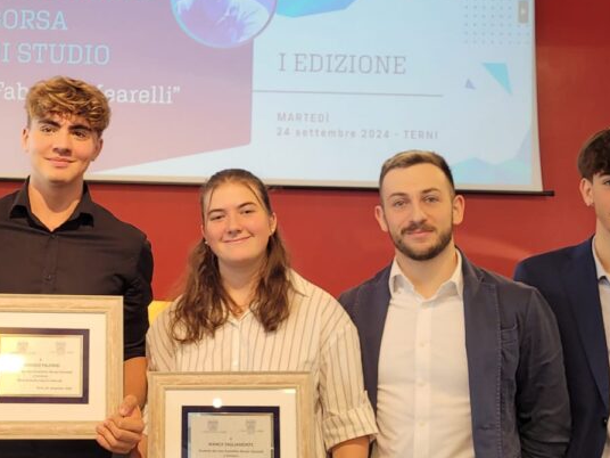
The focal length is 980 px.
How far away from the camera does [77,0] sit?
204 inches

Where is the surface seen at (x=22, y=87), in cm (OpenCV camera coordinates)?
(-152, -77, 513)

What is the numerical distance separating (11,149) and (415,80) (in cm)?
223

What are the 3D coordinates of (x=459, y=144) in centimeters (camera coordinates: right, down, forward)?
(82, -46, 546)

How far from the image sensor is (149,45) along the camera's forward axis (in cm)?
526

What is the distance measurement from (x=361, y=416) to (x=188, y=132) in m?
3.11

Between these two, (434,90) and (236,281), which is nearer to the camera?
(236,281)

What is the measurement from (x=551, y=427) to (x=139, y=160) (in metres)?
3.11

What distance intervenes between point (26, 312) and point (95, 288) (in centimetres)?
20

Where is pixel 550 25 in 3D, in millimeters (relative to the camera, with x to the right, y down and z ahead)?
(1374, -1155, 5751)

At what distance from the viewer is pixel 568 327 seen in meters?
2.85

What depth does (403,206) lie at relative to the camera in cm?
262

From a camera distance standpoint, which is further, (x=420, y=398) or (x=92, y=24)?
(x=92, y=24)

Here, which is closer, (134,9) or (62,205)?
(62,205)

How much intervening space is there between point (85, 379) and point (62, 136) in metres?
0.64

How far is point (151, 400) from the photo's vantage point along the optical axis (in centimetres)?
232

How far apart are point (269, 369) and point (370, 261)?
10.5 ft

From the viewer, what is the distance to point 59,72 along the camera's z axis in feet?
17.1

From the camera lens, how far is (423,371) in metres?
2.55

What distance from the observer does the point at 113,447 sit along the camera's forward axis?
7.63 feet

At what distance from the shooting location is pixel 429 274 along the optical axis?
2.62m
